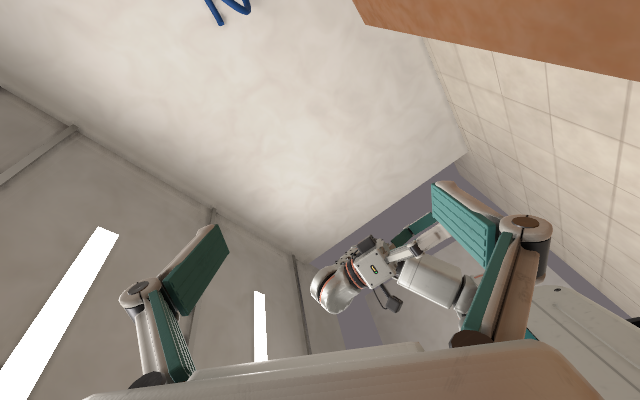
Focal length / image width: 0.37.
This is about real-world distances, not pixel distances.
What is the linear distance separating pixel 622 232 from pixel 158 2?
416.6cm

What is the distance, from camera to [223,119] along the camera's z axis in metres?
2.73

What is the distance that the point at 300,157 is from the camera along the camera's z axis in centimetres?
321.6

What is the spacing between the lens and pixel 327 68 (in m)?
2.64

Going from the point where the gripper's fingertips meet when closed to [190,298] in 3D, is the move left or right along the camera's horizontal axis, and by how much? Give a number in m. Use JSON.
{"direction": "left", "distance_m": 0.072}

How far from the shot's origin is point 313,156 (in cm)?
324.7

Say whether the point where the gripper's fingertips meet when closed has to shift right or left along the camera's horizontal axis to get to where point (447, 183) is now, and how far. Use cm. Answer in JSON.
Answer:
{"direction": "right", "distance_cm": 7.4}

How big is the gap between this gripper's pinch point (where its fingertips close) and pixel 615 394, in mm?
472

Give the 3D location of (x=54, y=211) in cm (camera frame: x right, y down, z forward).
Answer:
(-202.9, 8.8, 191.2)

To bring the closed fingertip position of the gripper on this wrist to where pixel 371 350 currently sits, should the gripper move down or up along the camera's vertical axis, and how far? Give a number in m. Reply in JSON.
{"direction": "down", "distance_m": 0.020}

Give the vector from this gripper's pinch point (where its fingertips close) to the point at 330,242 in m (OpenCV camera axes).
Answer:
(0.180, 0.727, 4.188)

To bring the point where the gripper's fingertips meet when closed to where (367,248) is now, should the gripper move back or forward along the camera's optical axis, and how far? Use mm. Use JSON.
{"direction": "forward", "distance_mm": 330}

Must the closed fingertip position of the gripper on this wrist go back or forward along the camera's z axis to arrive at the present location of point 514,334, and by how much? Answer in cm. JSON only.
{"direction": "back", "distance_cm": 10.3}

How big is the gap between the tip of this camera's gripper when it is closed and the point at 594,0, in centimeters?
41.3

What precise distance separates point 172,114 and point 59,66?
889 millimetres

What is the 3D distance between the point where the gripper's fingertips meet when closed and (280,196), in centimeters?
340.2

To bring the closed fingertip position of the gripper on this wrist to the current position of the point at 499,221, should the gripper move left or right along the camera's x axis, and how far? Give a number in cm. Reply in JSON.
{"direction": "right", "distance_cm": 7.7}

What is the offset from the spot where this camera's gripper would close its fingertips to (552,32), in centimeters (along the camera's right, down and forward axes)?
(32.9, -25.3, 18.5)

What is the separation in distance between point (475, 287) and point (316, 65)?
8.375 ft

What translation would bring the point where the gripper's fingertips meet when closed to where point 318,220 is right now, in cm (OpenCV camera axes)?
(-2.6, 31.2, 380.0)
